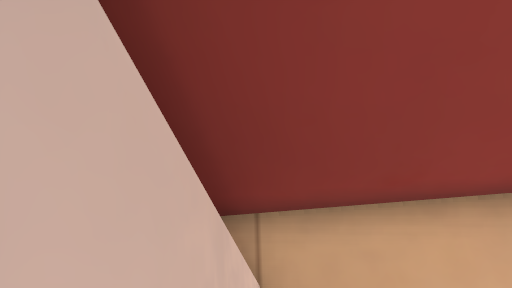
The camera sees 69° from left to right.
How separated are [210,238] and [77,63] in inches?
4.60

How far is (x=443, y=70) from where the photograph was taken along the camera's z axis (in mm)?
215

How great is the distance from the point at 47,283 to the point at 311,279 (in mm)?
304

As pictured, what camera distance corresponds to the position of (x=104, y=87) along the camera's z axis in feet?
0.29

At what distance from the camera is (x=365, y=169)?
12.18 inches

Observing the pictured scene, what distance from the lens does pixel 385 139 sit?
0.27m

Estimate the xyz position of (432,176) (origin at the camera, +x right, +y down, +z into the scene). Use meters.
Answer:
(0.152, 0.028, 0.322)

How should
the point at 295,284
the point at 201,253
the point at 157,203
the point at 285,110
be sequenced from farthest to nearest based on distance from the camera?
the point at 295,284 → the point at 285,110 → the point at 201,253 → the point at 157,203

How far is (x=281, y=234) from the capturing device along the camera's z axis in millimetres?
365

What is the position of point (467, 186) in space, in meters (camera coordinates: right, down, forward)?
(0.193, 0.039, 0.340)

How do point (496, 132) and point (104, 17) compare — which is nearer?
point (104, 17)

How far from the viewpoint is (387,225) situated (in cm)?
35.5

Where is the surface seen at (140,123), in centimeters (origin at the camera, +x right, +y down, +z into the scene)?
(-3.4, -0.6, 10.9)

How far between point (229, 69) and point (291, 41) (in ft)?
0.13

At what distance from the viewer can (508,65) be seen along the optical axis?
0.699 ft

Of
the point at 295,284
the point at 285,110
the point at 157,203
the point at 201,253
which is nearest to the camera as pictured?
the point at 157,203

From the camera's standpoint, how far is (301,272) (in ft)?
1.12

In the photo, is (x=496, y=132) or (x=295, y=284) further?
(x=295, y=284)

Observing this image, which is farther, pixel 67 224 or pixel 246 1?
pixel 246 1

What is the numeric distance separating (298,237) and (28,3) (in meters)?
0.33

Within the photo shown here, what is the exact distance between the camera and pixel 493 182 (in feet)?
1.10

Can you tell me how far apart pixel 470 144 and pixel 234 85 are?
18.8 centimetres

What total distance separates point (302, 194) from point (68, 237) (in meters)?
0.29
